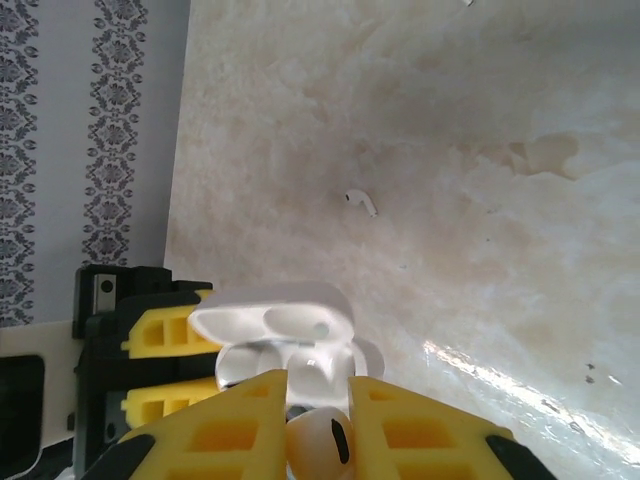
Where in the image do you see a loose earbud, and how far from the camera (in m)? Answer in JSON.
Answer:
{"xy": [362, 203], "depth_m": 0.349}

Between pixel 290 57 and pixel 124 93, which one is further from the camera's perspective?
pixel 124 93

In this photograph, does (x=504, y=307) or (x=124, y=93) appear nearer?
(x=504, y=307)

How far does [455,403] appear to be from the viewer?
29.3 centimetres

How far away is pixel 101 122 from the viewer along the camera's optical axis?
0.59 m

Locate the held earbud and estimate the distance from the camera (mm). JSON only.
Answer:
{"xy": [318, 445], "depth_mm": 81}

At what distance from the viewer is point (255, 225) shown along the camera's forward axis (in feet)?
1.52

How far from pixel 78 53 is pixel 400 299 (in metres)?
0.55

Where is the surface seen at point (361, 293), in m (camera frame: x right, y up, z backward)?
(0.037, -0.044, -0.354)

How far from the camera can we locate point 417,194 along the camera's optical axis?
310mm

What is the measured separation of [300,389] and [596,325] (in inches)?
7.76

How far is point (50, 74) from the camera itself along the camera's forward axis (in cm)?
52.8

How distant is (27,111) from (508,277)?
615 millimetres

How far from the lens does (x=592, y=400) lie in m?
0.23

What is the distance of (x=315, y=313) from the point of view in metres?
0.12

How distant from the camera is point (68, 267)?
2.008 feet

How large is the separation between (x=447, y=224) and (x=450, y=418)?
0.24m

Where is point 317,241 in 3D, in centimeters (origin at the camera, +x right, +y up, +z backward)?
(-0.3, 0.3, -39.1)
